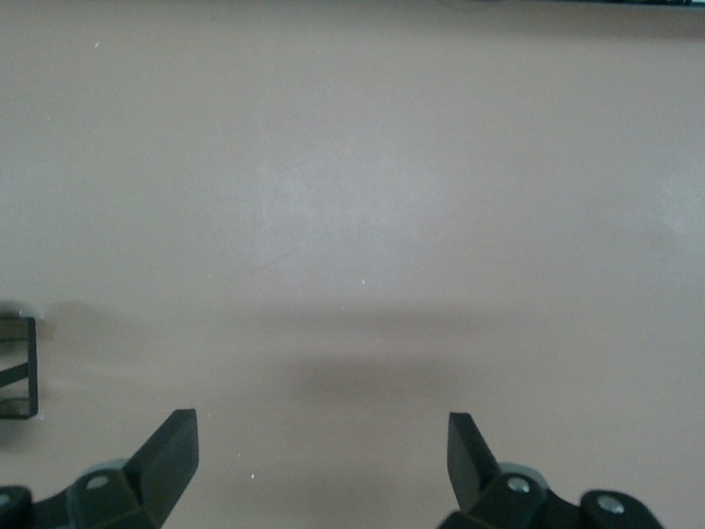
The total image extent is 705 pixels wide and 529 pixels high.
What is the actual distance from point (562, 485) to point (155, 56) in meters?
0.78

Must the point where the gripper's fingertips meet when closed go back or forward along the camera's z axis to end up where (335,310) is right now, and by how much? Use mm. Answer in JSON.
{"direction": "forward", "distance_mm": 391}

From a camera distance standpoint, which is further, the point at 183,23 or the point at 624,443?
the point at 624,443

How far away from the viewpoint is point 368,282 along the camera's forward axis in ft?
1.82

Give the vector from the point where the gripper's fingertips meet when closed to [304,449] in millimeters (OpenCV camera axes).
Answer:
(-57, 183, 401)

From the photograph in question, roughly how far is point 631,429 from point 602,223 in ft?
0.92

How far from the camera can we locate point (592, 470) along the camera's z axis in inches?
22.52

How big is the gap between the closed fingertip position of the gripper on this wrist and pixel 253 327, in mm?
409

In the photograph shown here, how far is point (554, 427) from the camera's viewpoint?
56.8cm

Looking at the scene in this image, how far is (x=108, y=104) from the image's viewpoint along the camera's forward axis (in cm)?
53.7

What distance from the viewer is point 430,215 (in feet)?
1.81

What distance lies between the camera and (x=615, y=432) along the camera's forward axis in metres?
0.57

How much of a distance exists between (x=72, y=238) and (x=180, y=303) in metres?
0.16

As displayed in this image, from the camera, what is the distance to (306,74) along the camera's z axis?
53.9 cm

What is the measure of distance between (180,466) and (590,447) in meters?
0.60

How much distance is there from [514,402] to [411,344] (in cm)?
16.1

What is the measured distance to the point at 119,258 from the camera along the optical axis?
547 millimetres

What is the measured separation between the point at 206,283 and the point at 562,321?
18.45 inches

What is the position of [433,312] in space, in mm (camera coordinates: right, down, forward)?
(102, 60, 557)

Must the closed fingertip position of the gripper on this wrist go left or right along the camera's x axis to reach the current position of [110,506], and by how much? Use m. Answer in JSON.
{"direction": "left", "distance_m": 0.046}

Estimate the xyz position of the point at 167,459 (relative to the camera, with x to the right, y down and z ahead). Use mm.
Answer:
(-56, 58, 126)

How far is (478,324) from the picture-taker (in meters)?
0.56

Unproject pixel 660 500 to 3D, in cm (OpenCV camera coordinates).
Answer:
(41.5, 31.9, 57.6)
